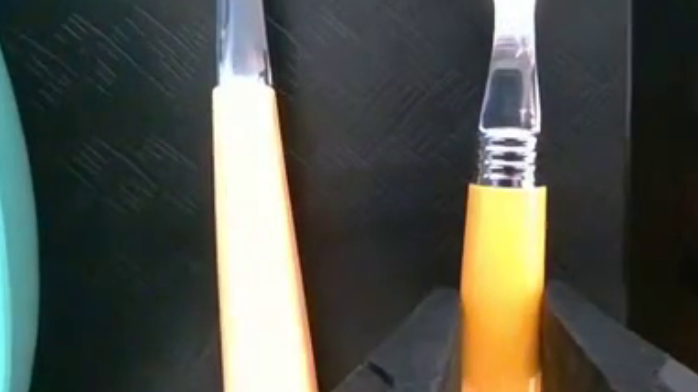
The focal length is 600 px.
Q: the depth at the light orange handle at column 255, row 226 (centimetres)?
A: Roughly 11 cm from the viewpoint.
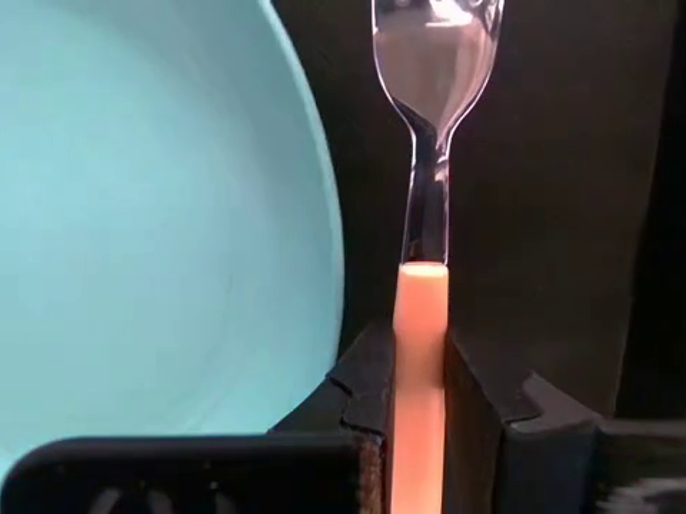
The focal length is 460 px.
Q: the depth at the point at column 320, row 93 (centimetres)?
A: Roughly 14 cm from the viewpoint.
